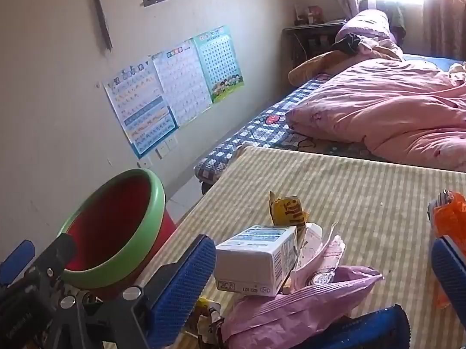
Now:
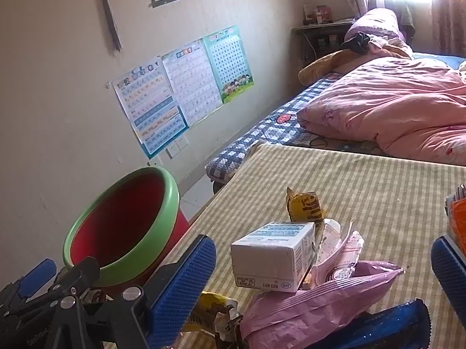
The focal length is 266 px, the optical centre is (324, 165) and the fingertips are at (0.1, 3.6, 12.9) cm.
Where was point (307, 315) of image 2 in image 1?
[285, 320]
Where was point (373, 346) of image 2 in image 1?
out of view
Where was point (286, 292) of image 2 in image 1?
[265, 297]
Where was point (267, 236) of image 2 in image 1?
[248, 241]
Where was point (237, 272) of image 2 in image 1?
[218, 276]
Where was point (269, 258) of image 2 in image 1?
[248, 263]
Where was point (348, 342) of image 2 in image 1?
[326, 347]
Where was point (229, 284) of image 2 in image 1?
[213, 287]
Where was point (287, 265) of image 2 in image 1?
[265, 270]
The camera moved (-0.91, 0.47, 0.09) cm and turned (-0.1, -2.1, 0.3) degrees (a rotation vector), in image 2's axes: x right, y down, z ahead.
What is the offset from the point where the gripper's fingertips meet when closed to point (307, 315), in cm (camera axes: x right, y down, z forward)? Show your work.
Same point in image 1: (285, 320)
Lens distortion: too large to triangulate
Depth by eye ≈ 15.8 cm
Right of the camera ≈ -1.1 cm
Down from the camera ≈ 10.1 cm
Offset = (right, down, depth) − fingertips = (-1.1, 10.1, 15.8) − (0.1, 3.6, 12.9) = (-1.2, 6.5, 2.9) cm
Would the fingertips close on that exact spot? no
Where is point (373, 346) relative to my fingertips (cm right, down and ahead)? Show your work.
Same point in image 1: out of view, so can't triangulate
Depth by eye ≈ 15.2 cm
Right of the camera ≈ 3.5 cm
Down from the camera ≈ 12.6 cm
Offset = (right, down, depth) − fingertips = (3.5, 12.6, 15.2) − (0.1, 3.6, 12.9) = (3.4, 9.0, 2.3) cm
Would the fingertips close on that exact spot? no
